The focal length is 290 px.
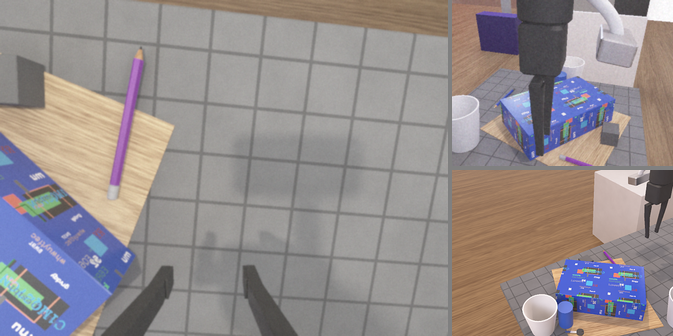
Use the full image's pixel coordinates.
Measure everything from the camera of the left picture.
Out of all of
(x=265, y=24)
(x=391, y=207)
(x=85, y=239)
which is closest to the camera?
(x=85, y=239)

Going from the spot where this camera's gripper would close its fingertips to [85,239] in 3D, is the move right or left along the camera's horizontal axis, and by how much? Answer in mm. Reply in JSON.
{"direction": "left", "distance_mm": 109}

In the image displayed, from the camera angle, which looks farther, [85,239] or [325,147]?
[325,147]

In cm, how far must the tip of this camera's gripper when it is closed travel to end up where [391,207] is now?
22.6

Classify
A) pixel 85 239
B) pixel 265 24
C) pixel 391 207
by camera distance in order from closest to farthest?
pixel 85 239, pixel 265 24, pixel 391 207

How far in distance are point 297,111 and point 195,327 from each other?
0.246 meters

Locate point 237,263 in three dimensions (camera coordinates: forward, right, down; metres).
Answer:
(0.293, 0.014, 0.097)

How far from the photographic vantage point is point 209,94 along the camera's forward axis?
27.0 cm

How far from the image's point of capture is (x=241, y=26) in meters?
0.263

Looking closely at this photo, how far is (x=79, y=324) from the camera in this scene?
0.721 feet

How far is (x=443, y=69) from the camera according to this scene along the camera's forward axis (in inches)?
10.83

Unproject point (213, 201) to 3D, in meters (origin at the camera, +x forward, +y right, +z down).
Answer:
(0.284, -0.010, 0.033)

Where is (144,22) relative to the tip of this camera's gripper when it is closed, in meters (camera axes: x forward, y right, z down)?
(0.105, -0.063, -0.189)

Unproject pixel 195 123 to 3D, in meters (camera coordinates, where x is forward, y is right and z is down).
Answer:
(0.273, -0.028, -0.042)

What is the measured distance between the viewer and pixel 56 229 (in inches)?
8.83

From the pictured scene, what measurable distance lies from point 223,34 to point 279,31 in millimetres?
51

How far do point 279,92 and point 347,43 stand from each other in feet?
0.252

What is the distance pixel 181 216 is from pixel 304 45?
200 mm

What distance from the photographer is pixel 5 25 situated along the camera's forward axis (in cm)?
25.5

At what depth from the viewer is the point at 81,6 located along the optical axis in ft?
0.838

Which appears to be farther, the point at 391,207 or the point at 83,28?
the point at 391,207

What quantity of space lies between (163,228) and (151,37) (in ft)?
0.592

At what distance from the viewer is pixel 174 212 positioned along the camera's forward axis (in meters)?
0.284

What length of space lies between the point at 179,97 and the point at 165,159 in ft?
0.196

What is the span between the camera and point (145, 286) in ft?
0.962
